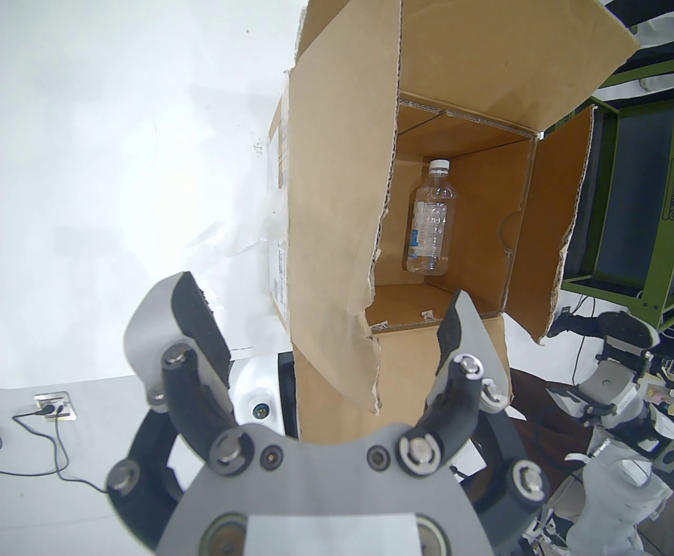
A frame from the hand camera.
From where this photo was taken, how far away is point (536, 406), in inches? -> 32.8
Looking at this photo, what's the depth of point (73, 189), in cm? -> 28.0
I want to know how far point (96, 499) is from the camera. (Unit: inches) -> 36.6
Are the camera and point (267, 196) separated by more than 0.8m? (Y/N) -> N.
